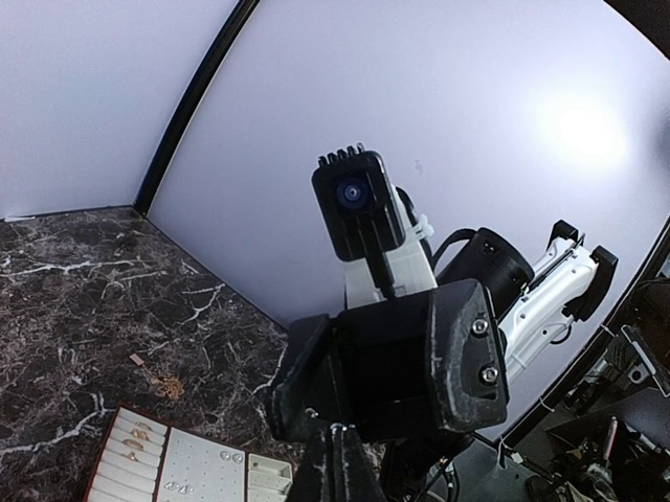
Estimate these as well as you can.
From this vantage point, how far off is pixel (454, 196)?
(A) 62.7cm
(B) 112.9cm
A

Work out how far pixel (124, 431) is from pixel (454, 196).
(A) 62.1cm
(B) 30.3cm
A

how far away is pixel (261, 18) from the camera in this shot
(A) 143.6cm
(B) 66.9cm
B

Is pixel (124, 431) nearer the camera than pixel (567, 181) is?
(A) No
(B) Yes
B

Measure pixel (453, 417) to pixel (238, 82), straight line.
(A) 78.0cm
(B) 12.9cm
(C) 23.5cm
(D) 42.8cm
A

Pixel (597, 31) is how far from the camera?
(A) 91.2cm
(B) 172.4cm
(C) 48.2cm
C

